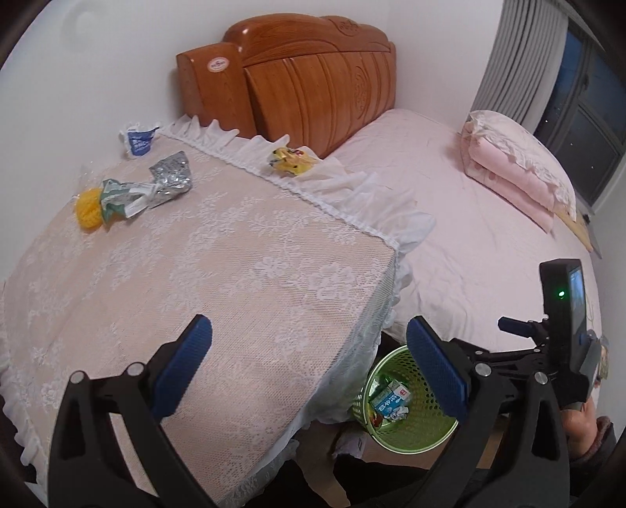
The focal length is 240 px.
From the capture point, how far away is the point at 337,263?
265 mm

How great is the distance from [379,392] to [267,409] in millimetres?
609

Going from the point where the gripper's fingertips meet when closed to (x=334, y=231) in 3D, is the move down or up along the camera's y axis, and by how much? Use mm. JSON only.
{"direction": "up", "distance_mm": 63}

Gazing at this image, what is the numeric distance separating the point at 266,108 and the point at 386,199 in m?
0.433

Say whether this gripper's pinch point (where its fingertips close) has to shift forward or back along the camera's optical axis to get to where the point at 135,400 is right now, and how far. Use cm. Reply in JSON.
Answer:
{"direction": "back", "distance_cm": 8.2}

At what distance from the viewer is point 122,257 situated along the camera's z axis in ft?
0.846

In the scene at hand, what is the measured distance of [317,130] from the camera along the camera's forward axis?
29.58 inches

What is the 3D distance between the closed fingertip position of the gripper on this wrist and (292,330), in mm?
98

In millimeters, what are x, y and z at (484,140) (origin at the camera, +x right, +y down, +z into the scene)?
(812, -530, 802)

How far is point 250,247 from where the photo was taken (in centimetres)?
27.4

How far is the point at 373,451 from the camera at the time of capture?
2.426ft

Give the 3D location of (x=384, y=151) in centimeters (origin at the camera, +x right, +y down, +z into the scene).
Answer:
(35.0, -47.6, 100.2)

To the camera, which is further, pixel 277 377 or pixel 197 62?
pixel 197 62

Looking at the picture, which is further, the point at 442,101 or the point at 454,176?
the point at 442,101

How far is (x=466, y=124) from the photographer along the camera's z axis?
1.129 m

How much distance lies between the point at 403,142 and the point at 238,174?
104.6cm

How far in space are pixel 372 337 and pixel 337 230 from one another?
22.5cm

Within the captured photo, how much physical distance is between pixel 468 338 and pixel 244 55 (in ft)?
3.084

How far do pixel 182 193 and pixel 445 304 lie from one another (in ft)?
2.208

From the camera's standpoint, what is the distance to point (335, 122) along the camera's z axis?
82.6cm

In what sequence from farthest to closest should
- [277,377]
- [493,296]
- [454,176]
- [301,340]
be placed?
[454,176] → [493,296] → [301,340] → [277,377]

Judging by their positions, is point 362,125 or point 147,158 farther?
point 362,125

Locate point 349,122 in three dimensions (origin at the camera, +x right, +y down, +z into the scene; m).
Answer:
(0.180, -0.585, 0.945)

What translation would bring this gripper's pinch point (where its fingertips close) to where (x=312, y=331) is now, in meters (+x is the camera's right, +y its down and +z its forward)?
(0.003, 0.037, 0.090)

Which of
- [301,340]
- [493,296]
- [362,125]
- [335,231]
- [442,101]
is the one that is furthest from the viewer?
[442,101]

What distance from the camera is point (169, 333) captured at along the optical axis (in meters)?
0.208

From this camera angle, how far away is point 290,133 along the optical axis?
644 mm
